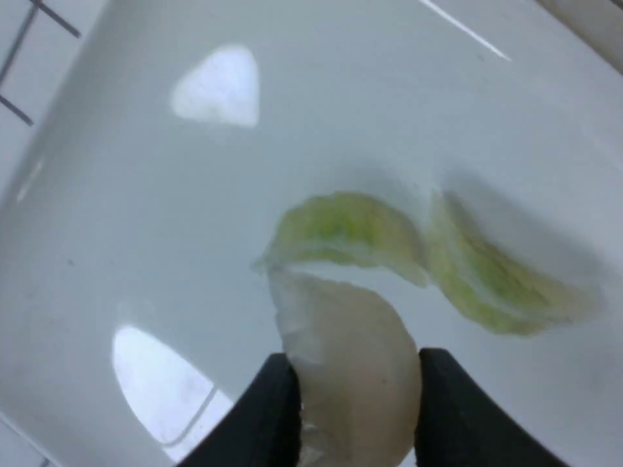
What's the front-to-back distance from the spot at (x=561, y=96) to the spot at (x=254, y=331), relative to the camera, in cm? Return JSON.
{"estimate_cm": 4.5}

What is the depth value of the spot at (x=239, y=102), in cm? Return JSON.
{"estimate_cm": 21.0}

Let me know the depth of the spot at (x=554, y=428). Measure in cm. Return JSON.
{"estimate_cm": 21.4}

If you measured straight from the spot at (x=239, y=102) to the spot at (x=561, y=96) with a ruler, what would you get, in cm? Return JSON.
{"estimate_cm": 10.8}

Report the depth value at the spot at (x=440, y=313). Measure in cm. Return JSON.
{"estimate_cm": 21.6}

Can you measure the spot at (x=254, y=331) to the spot at (x=24, y=69), in cm? Return JSON.
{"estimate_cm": 12.9}

Camera distance of the spot at (x=119, y=310), in cm? Return JSON.
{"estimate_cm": 24.2}

Estimate the distance between the camera and the spot at (x=24, y=69). Measure in cm. Return JSON.
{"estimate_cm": 21.9}

